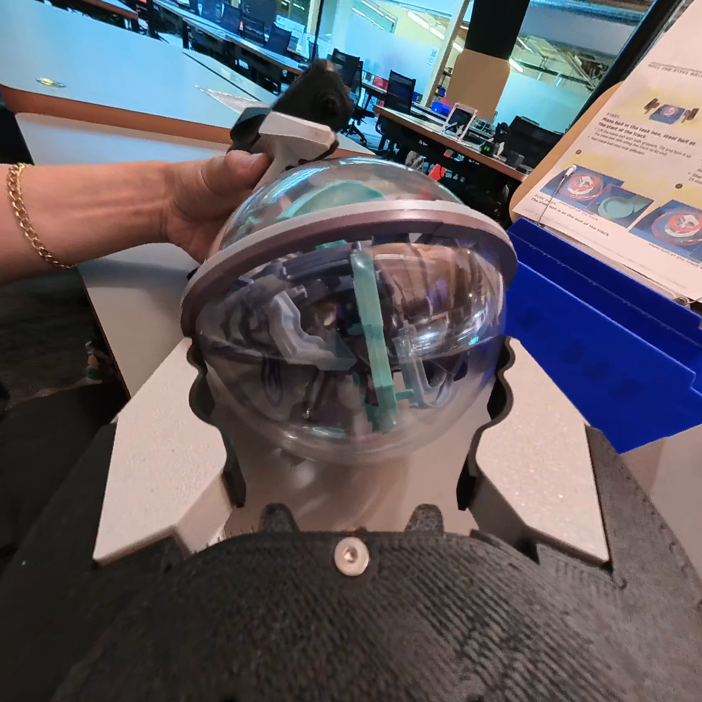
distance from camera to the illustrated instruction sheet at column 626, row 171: 398 millimeters
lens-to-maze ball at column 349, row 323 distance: 103 millimeters
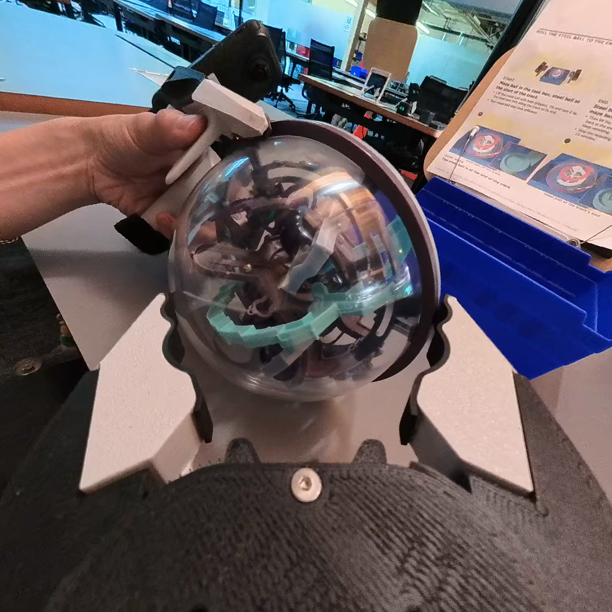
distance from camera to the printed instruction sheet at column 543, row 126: 382 millimeters
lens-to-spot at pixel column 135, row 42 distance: 1095 millimeters
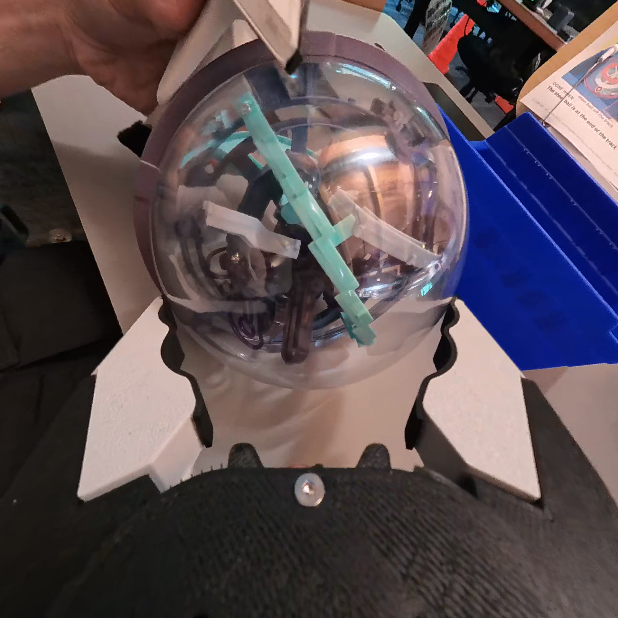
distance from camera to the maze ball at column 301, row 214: 82 millimeters
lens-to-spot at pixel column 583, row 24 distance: 1605 millimeters
